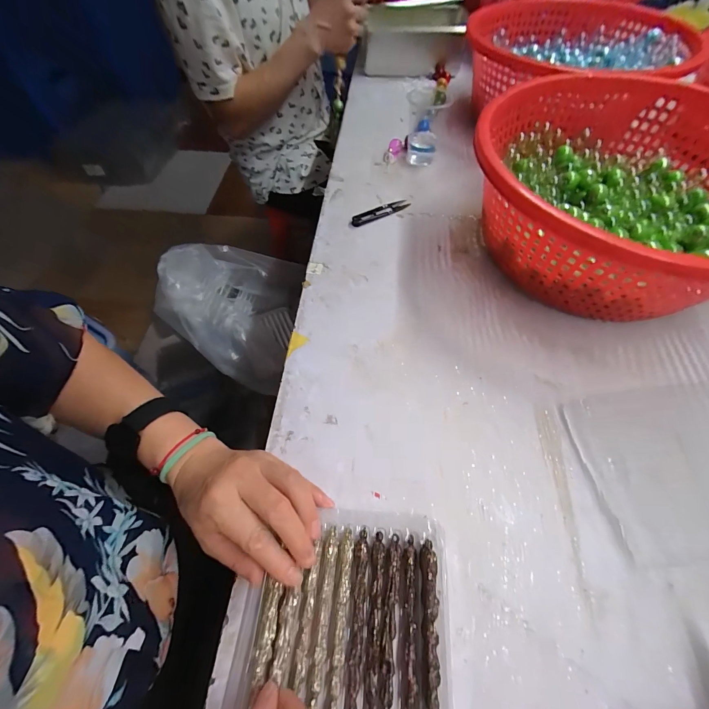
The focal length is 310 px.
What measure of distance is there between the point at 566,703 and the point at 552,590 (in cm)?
6.4

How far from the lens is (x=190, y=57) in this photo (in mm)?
593

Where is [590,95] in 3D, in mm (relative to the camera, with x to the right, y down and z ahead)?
(341, -374, 454)

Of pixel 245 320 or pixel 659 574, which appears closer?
pixel 659 574

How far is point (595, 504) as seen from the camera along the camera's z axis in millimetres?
283

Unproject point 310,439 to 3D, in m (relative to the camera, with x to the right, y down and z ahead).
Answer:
(-0.044, 0.085, 0.313)

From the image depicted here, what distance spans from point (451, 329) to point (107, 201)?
2.056m

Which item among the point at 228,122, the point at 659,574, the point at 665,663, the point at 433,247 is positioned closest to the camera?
the point at 665,663

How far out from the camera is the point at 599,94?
0.455 meters

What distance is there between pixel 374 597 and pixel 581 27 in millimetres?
1065

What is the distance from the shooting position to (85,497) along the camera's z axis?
232 millimetres

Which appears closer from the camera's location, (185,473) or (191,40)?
(185,473)

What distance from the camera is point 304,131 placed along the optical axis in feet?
2.610

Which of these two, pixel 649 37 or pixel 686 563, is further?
pixel 649 37

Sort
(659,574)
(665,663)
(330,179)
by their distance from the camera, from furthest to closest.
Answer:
1. (330,179)
2. (659,574)
3. (665,663)

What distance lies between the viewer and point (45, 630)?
15.4 cm

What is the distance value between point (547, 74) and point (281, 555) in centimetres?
63.0

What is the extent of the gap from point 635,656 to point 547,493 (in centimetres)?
11.3

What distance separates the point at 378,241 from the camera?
0.457 m

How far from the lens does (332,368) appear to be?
35.8 cm

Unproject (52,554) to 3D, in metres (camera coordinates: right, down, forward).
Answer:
(-0.165, 0.110, 0.172)

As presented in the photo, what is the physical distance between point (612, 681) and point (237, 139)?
3.282 feet

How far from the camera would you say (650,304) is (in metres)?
0.321
